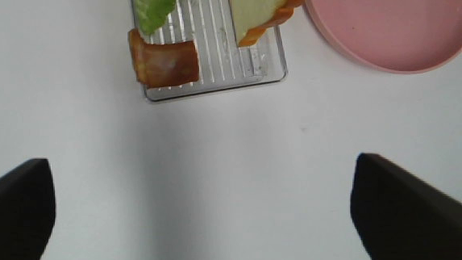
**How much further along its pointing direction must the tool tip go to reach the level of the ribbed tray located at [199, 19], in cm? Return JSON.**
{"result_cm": 30.3}

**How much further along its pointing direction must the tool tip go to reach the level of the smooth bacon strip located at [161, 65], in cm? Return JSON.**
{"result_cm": 26.9}

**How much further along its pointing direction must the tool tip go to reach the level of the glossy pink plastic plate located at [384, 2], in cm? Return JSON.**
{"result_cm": 34.2}

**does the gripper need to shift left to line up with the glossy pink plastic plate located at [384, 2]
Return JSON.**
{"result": false}

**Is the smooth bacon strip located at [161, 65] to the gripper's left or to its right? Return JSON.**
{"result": "left"}

